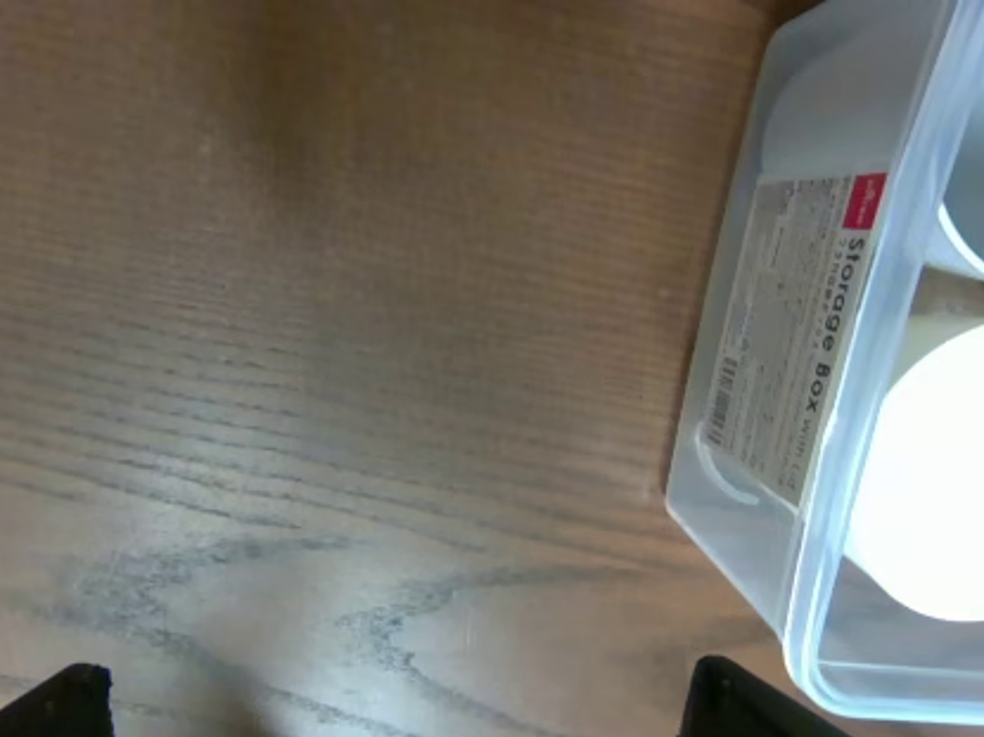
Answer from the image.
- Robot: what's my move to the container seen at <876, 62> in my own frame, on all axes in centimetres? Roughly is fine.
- 12 cm to the right, 7 cm up, 14 cm forward
